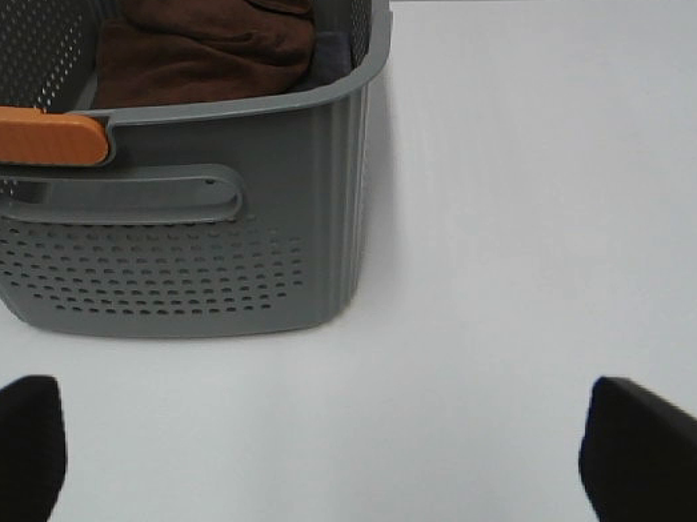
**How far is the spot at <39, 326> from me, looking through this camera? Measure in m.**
roughly 0.406 meters

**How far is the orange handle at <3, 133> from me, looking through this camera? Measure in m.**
roughly 0.254 meters

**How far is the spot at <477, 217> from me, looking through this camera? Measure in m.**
roughly 0.468 meters

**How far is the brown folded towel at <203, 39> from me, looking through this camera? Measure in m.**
roughly 0.505 meters

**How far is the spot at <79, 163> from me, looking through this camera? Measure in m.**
roughly 0.264 meters

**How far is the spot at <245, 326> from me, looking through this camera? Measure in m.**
roughly 0.395 meters

